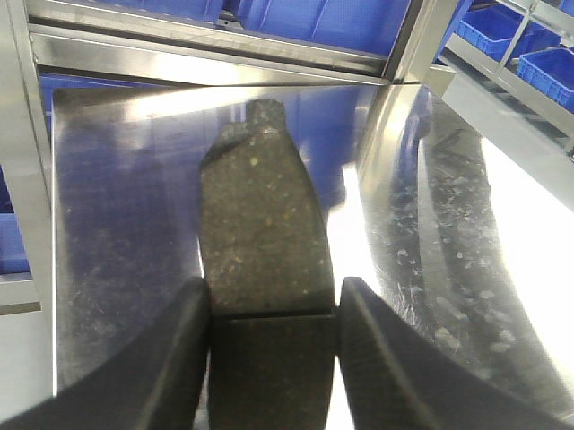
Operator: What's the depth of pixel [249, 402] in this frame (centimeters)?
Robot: I'd estimate 11.4 cm.
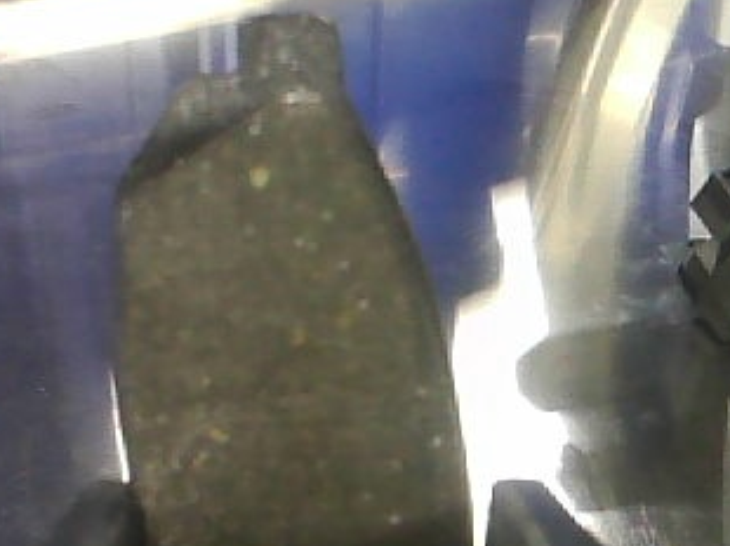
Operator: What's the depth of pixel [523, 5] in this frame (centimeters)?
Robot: I'd estimate 72.3 cm.
